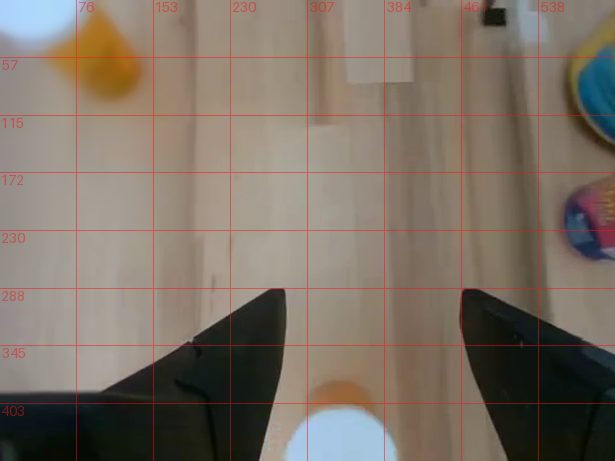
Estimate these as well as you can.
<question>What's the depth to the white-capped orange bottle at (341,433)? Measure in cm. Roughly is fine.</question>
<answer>approx. 16 cm</answer>
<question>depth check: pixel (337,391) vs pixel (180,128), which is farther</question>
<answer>pixel (180,128)</answer>
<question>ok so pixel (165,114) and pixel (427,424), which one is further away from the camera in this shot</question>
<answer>pixel (165,114)</answer>
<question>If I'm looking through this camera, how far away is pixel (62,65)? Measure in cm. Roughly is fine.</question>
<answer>approx. 23 cm</answer>
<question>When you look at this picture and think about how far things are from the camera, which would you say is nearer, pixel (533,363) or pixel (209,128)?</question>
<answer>pixel (533,363)</answer>
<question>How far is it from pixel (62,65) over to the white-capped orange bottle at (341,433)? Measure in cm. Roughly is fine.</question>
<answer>approx. 23 cm</answer>
